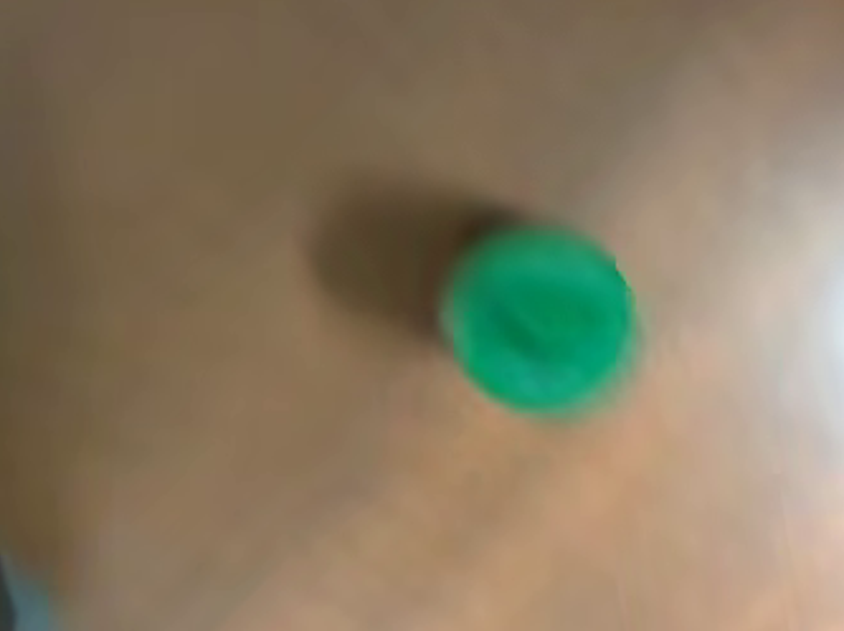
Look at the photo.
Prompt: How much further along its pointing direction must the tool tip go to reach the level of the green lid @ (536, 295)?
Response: Roughly 18.6 cm.

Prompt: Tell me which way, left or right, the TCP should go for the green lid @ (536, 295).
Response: Right.

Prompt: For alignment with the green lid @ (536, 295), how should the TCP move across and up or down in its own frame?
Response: 3.0 cm right, 5.3 cm down.

